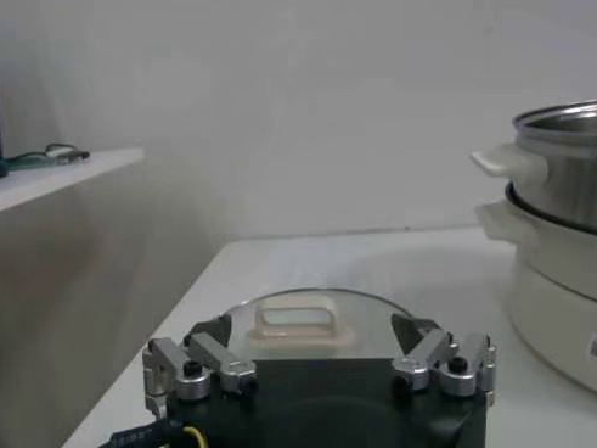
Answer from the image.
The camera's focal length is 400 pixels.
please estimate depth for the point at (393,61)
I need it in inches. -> Approximately 26 in.
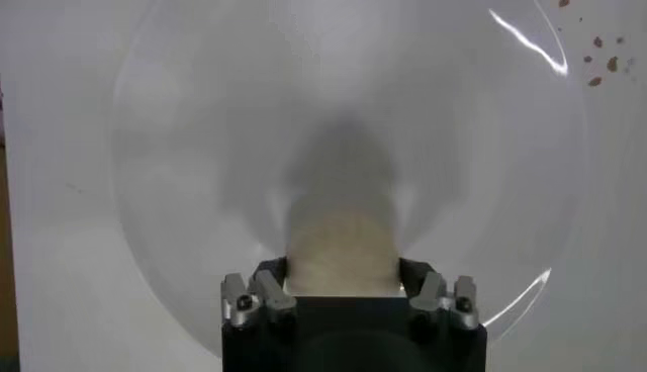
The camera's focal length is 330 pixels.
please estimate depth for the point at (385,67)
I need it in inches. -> Approximately 9 in.
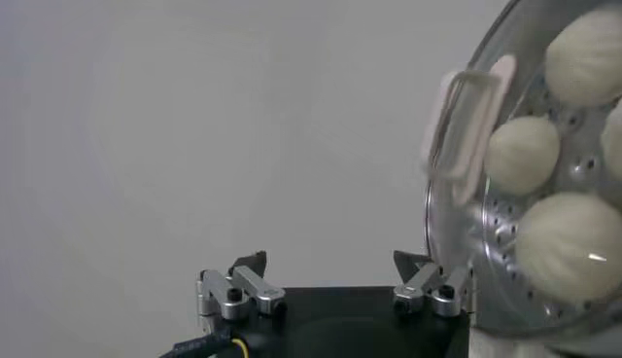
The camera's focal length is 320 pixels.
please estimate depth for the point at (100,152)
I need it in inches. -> Approximately 24 in.
